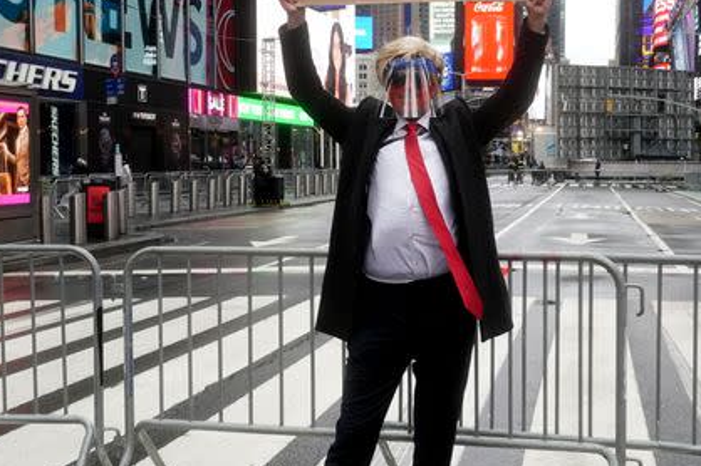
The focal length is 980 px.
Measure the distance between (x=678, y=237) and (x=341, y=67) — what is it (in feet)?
137

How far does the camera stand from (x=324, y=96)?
156 inches

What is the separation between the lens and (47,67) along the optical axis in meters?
30.0

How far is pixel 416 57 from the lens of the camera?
12.3 ft

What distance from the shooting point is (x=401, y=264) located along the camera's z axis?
3.55 metres

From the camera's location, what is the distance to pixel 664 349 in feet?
26.7

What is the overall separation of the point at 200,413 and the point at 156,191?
2099 cm

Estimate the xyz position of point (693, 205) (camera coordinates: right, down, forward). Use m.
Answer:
(14.00, -1.13, 39.23)

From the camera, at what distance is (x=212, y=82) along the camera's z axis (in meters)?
42.9

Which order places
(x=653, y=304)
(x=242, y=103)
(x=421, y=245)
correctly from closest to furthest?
(x=421, y=245) < (x=653, y=304) < (x=242, y=103)

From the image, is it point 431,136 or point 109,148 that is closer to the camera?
point 431,136

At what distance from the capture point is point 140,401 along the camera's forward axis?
21.8 ft

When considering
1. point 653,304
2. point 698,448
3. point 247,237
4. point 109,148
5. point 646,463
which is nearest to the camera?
point 698,448

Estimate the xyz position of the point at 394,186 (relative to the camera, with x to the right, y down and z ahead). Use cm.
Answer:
(17, -17, 361)

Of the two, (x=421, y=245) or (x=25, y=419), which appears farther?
(x=25, y=419)

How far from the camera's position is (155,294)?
11728 millimetres

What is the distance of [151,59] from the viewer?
3695cm

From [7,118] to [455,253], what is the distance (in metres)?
15.7

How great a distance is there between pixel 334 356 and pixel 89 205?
1328 cm

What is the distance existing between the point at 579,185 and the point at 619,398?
228 feet

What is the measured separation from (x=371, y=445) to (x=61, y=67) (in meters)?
29.1

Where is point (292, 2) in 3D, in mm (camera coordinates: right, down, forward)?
(-248, -996, 4238)

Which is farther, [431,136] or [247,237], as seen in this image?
[247,237]
